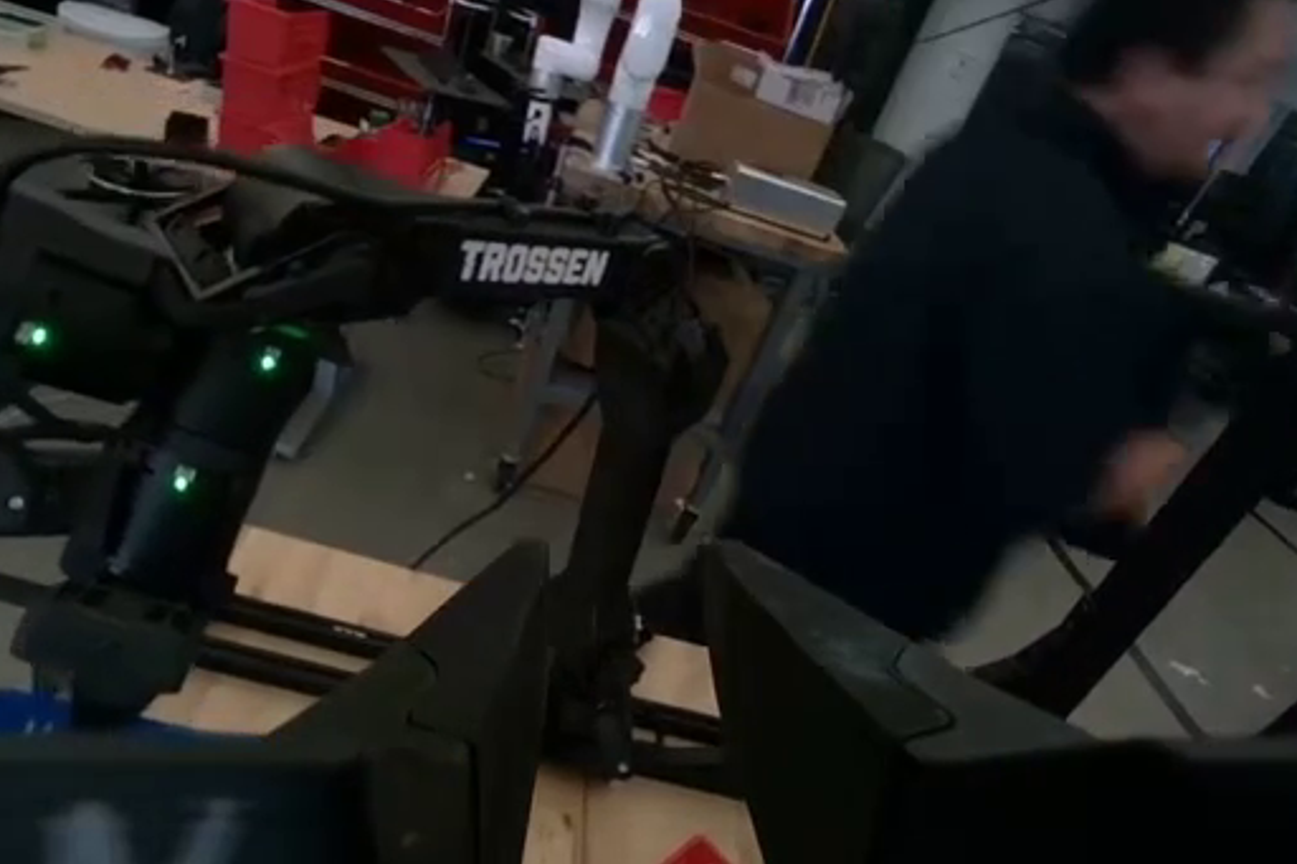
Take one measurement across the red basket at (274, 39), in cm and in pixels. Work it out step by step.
Actual size ~ 22.4 cm
Edge pixels: (229, 30), (328, 30)
Apparent size = 328 - 229 = 99 px
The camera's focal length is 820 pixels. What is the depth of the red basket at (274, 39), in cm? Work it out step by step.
Depth = focal length * actual size / apparent size = 820 * 22.4 / 99 = 185.5 cm
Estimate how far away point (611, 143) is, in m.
2.011
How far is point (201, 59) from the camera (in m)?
2.705
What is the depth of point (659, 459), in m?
0.569
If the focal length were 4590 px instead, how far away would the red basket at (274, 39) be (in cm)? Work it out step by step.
Depth = focal length * actual size / apparent size = 4590 * 22.4 / 99 = 1038.5 cm
